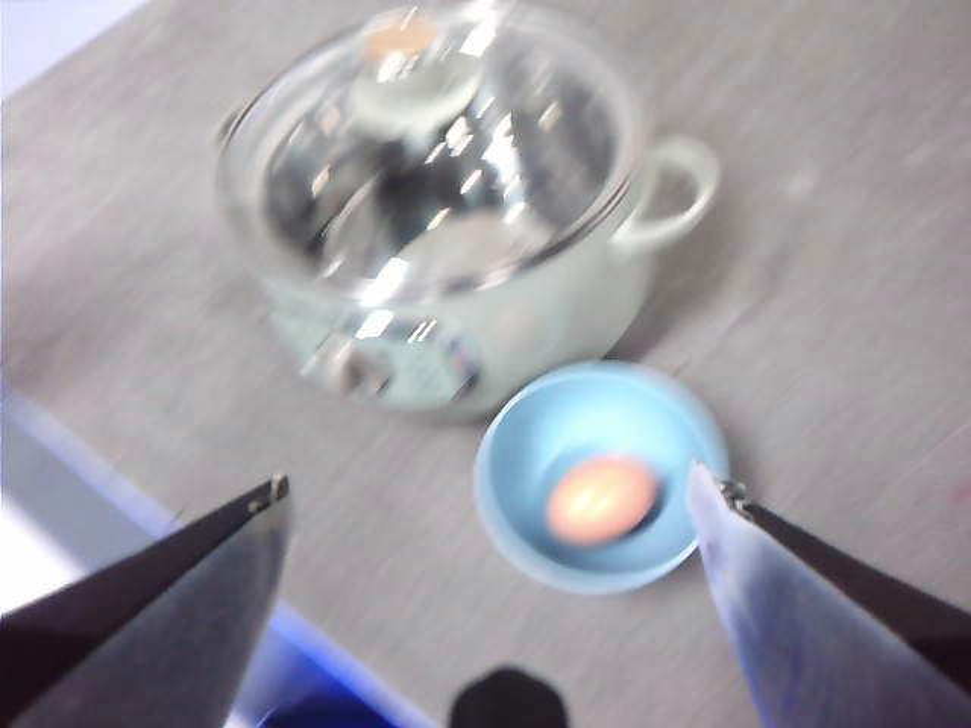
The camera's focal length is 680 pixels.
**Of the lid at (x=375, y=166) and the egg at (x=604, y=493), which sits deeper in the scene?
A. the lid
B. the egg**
A. the lid

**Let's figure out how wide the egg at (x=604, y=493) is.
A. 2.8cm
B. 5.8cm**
B. 5.8cm

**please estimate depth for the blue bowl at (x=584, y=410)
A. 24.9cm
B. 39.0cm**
B. 39.0cm

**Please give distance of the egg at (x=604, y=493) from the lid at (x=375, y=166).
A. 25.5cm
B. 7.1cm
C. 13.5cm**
A. 25.5cm

